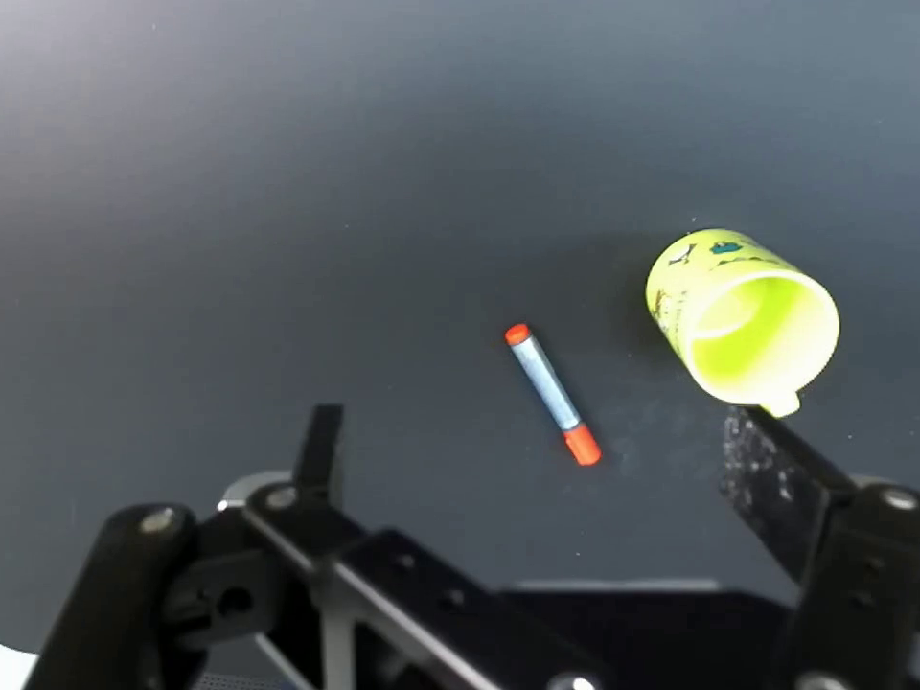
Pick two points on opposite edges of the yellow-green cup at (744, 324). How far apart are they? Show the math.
Real size ≈ 12.1 cm
Endpoints: (654, 266), (819, 373)
Size in pixels = sqrt((819 - 654)^2 + (373 - 266)^2) = 197 px
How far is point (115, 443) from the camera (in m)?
0.58
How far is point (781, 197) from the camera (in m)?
0.47
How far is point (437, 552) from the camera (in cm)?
61.3
